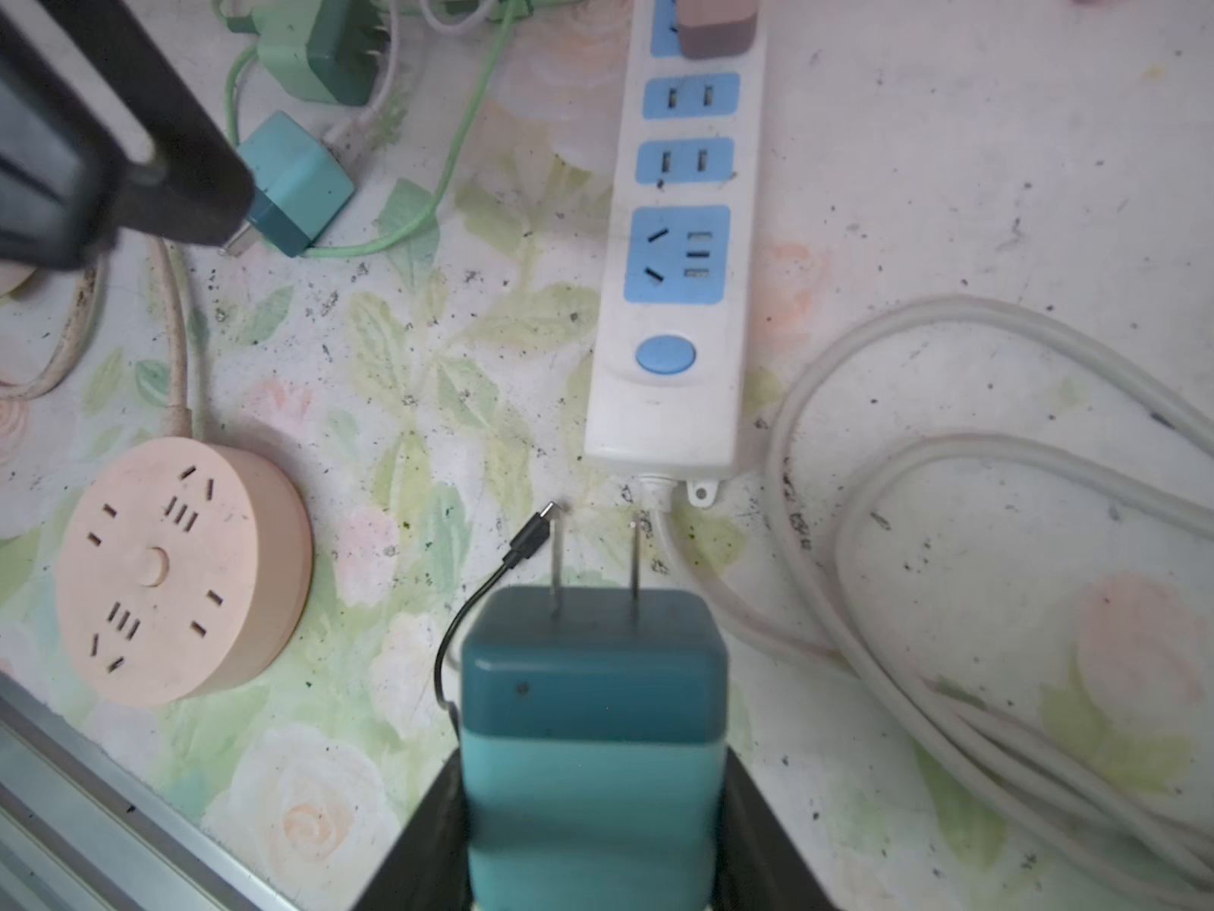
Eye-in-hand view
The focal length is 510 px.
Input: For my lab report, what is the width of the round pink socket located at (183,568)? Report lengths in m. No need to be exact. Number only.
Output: 0.11
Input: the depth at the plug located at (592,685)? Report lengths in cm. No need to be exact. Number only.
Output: 7
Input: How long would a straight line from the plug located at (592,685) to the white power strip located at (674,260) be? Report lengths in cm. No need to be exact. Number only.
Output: 15
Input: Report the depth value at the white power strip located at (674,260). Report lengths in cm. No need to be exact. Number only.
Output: 18
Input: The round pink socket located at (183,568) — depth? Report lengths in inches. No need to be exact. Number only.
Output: 8
